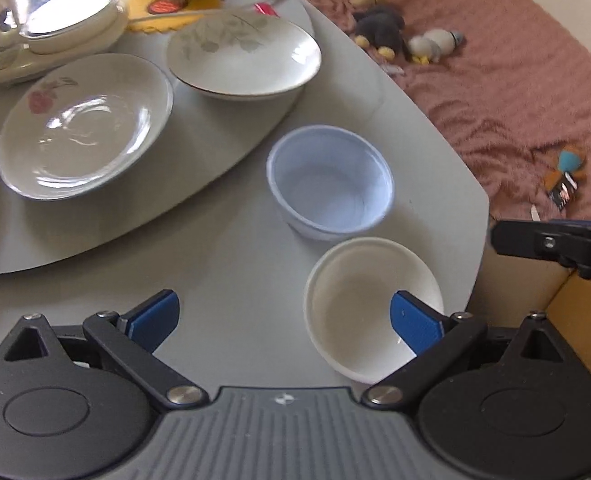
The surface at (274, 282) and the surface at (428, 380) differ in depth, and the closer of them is the surface at (428, 380).
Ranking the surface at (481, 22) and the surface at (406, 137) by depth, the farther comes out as the surface at (481, 22).
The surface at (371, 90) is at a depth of 43.3 cm.
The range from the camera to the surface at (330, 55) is 44.9 cm.
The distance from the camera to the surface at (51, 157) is 27.7 cm.
